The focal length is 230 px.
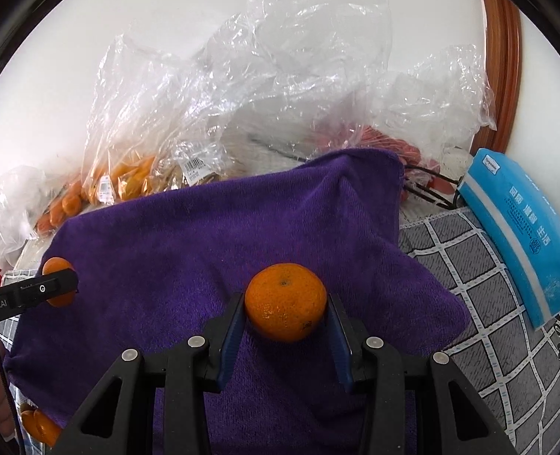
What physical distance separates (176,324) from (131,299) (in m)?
0.053

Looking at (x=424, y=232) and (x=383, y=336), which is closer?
(x=383, y=336)

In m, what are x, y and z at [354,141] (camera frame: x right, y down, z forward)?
(0.069, -0.082, 0.198)

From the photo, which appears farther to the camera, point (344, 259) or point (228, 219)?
point (228, 219)

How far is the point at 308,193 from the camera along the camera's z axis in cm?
17.7

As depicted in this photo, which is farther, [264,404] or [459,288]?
[459,288]

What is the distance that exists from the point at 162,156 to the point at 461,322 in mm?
274

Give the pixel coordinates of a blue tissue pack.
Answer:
[519, 225]

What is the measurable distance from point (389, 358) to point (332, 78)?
0.174 m

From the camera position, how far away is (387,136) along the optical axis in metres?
0.231

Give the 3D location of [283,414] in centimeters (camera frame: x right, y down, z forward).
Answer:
(0.1, 9.2, 8.5)

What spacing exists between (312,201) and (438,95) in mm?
231

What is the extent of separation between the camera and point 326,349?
111 millimetres

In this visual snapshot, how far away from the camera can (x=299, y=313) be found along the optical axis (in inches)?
3.77

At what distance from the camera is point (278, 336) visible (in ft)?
0.320

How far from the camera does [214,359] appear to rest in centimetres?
6.6

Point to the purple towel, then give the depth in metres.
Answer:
(207, 248), 0.173 metres

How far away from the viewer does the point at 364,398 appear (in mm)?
84

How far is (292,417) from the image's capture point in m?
0.083
